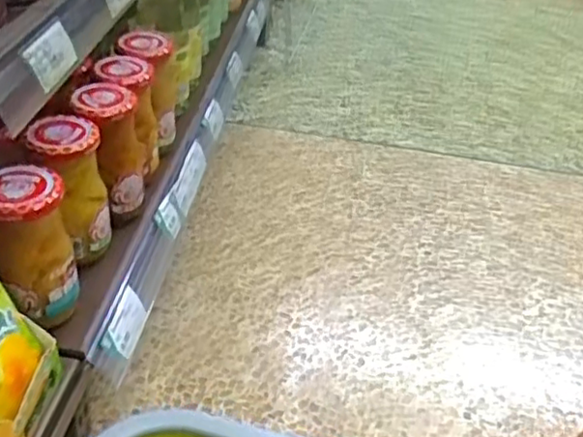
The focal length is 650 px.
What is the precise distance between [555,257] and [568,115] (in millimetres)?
512

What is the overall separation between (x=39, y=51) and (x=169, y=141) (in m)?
0.30

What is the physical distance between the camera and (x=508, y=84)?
143.9 centimetres

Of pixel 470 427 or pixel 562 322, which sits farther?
pixel 562 322

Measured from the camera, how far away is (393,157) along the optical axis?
1.13m

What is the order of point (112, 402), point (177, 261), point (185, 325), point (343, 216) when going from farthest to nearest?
point (343, 216)
point (177, 261)
point (185, 325)
point (112, 402)

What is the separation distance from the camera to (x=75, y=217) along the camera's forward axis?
55.9cm

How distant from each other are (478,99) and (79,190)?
102.9 cm

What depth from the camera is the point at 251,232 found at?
3.010 feet

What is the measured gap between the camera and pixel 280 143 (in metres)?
1.16

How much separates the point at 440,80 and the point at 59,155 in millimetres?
1117

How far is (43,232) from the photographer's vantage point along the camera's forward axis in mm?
491

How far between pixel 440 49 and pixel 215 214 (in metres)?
0.97

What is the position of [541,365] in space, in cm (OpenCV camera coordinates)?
(29.2, 17.2, 75.4)

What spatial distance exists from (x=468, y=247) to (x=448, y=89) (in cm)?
59.8

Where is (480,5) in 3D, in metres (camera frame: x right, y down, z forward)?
(0.577, -0.649, 1.974)

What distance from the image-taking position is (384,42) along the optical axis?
1.69 m

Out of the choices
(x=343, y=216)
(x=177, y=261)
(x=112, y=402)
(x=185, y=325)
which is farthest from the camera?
(x=343, y=216)

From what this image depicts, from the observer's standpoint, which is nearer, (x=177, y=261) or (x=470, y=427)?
(x=470, y=427)

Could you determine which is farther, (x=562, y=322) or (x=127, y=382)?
(x=562, y=322)

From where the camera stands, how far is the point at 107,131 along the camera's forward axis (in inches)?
22.97

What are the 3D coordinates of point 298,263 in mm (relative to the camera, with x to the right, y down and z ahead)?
(9, 59, 862)

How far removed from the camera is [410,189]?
104.0 centimetres
